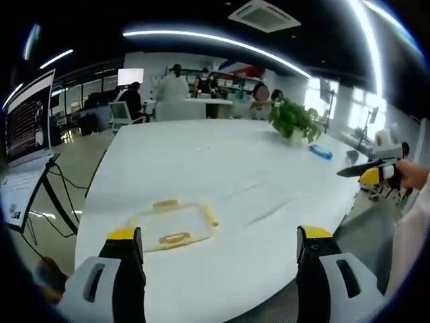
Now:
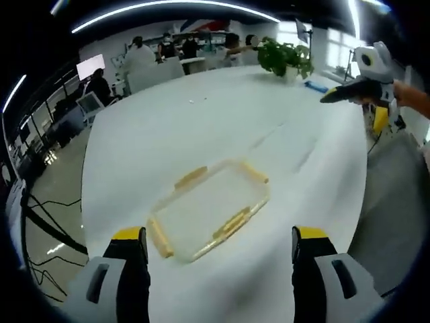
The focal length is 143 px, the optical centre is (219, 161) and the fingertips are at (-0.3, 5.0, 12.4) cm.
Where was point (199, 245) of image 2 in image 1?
[151, 244]
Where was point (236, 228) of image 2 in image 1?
[177, 245]
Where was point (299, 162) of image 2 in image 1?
[254, 219]
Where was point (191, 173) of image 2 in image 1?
[164, 201]
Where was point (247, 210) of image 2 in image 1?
[187, 235]
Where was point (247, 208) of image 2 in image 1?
[187, 234]
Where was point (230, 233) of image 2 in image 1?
[172, 246]
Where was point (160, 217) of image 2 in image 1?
[136, 221]
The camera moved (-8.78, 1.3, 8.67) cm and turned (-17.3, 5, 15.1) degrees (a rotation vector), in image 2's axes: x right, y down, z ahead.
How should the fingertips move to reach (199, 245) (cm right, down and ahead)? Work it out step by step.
Same point in image 1: (151, 244)
Lens distortion: too large to triangulate
Estimated depth ≈ 16.6 cm
Right of the camera ≈ -2.6 cm
Down from the camera ≈ 11.2 cm
Offset = (right, down, depth) - fingertips = (-2.6, 11.2, 16.6) - (-0.3, 5.0, 12.4) = (-2.3, 6.2, 4.2) cm
Between the fingers? no
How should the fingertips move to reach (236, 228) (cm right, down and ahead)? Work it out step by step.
Same point in image 1: (177, 245)
Lens distortion: too large to triangulate
Estimated depth ≈ 17.3 cm
Right of the camera ≈ 2.3 cm
Down from the camera ≈ 8.8 cm
Offset = (right, down, depth) - fingertips = (2.3, 8.8, 17.3) - (-0.3, 5.0, 12.4) = (2.6, 3.8, 4.9) cm
Between the fingers? no
